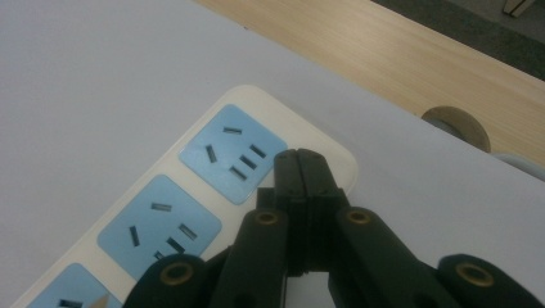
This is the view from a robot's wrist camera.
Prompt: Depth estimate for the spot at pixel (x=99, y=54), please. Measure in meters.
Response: ~0.166 m

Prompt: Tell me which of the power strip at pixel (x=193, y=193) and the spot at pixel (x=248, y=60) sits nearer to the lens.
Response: the power strip at pixel (x=193, y=193)

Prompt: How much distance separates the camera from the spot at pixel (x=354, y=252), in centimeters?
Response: ~6.1 cm

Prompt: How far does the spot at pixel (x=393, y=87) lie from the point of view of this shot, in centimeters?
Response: ~20.1 cm

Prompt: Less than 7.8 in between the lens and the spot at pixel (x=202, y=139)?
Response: yes

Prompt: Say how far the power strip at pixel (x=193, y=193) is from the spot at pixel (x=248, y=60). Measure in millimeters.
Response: ~97 mm

